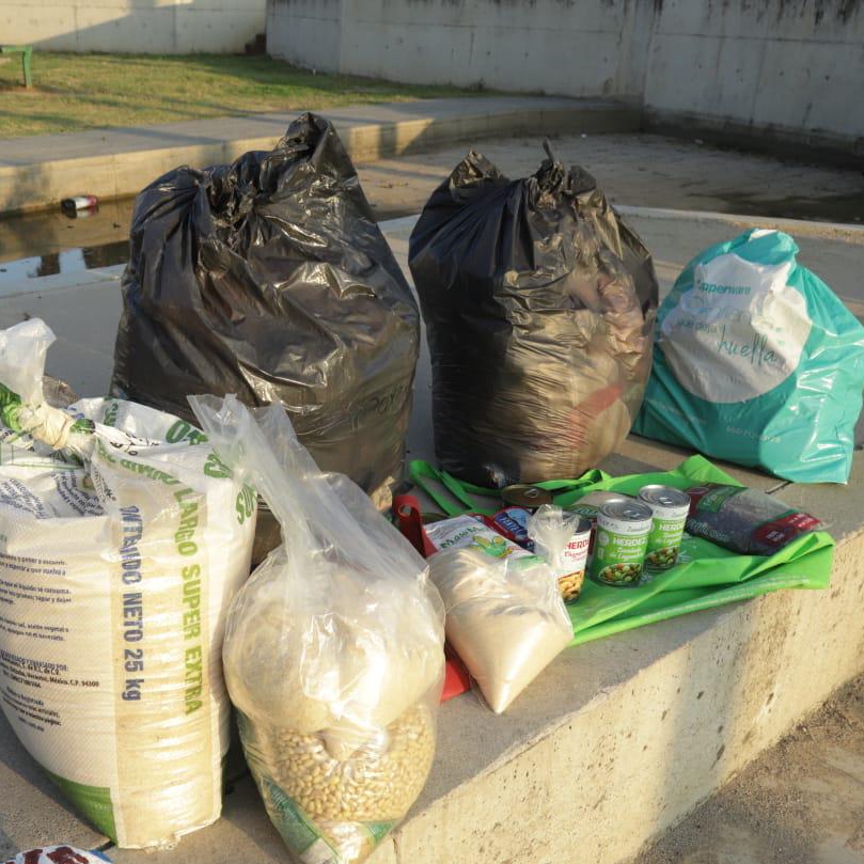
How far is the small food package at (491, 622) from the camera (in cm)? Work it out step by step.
Endpoints: (550, 506), (498, 713)
True size ≈ 36.8 cm
Size in pixels = √((550 - 498)² + (713 - 506)²) = 213 px
Focal length ≈ 1100 px
Depth = focal length · true size / size in pixels = 1100 · 36.8 / 213 = 190.0 cm
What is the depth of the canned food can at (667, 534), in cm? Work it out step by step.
Endpoints: (657, 484), (667, 570)
True size ≈ 18.1 cm
Size in pixels = √((667 - 657)² + (570 - 484)²) = 87 px
Depth = focal length · true size / size in pixels = 1100 · 18.1 / 87 = 228.9 cm
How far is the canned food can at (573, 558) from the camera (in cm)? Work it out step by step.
Endpoints: (581, 515), (566, 602)
True size ≈ 17.0 cm
Size in pixels = √((581 - 566)² + (602 - 515)²) = 88 px
Depth = focal length · true size / size in pixels = 1100 · 17.0 / 88 = 212.5 cm
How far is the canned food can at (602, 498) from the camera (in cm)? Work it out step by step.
Endpoints: (567, 509), (633, 496)
True size ≈ 14.5 cm
Size in pixels = √((633 - 567)² + (509 - 496)²) = 67 px
Depth = focal length · true size / size in pixels = 1100 · 14.5 / 67 = 238.1 cm
